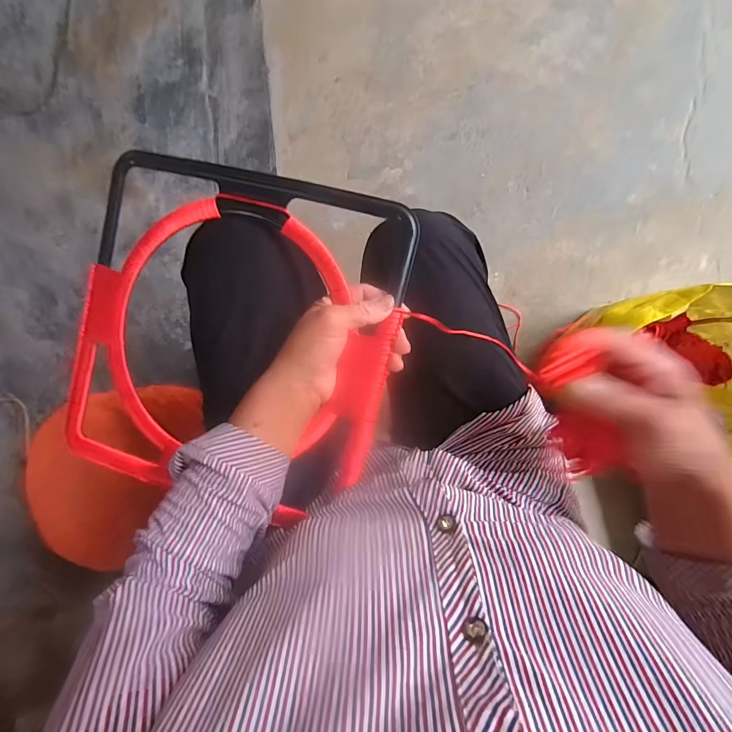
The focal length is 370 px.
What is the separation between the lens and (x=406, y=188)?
0.777 metres

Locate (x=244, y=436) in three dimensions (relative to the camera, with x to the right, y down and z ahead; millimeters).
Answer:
(-103, 60, 312)

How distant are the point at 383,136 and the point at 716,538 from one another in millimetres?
810

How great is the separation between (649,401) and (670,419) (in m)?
0.018

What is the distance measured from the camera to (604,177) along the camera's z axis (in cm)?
73.2

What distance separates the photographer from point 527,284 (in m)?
0.747

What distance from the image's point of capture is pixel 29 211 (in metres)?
0.918

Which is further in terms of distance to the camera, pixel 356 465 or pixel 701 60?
pixel 701 60

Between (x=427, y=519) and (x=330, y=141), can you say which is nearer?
(x=427, y=519)

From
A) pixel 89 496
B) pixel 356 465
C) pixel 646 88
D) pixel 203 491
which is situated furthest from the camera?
pixel 646 88

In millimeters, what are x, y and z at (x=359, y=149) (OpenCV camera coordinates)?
(-15, -457, 775)

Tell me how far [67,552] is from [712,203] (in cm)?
132.9

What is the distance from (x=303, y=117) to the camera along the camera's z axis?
0.786 meters

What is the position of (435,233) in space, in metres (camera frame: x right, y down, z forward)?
(0.079, -0.150, 0.414)

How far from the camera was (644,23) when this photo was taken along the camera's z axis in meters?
0.714

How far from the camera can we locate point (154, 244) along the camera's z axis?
1.211ft

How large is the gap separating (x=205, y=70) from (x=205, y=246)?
2.573 ft

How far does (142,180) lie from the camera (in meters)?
0.858

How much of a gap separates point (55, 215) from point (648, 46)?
136.3 centimetres

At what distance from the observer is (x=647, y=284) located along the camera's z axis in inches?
28.50

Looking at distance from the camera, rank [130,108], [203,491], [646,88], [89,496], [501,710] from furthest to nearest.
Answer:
1. [130,108]
2. [646,88]
3. [89,496]
4. [203,491]
5. [501,710]

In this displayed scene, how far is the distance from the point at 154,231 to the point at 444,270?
0.306 metres

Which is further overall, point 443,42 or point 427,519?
point 443,42
